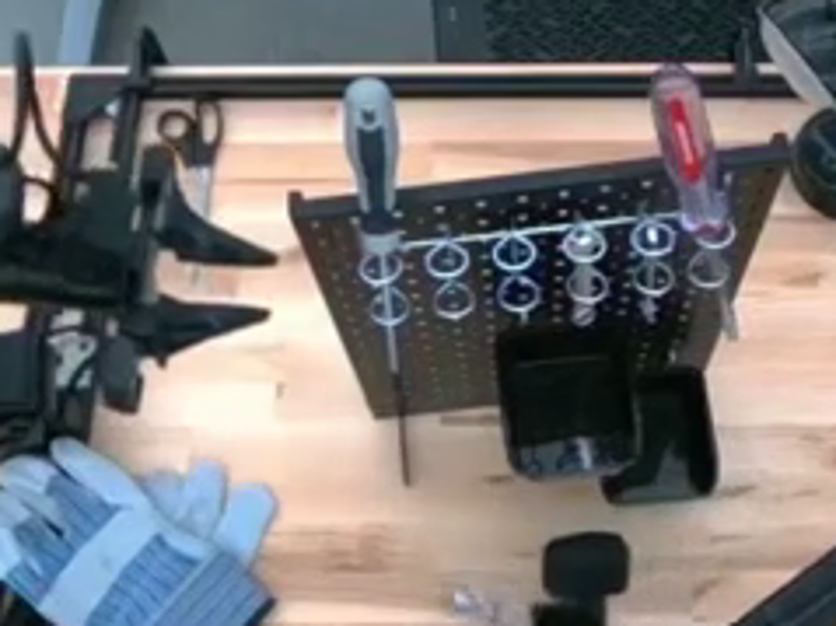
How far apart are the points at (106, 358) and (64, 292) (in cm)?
6.4
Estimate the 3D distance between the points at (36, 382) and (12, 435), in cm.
5.3
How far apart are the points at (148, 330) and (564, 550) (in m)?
0.33
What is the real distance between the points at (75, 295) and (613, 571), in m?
0.42
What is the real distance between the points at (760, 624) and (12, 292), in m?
0.51
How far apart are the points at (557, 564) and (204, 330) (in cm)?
29.9
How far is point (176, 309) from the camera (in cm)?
71.9
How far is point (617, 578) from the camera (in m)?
0.81
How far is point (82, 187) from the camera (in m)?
0.70
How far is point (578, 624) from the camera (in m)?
0.82
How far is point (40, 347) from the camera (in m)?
0.94
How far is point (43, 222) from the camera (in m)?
0.72
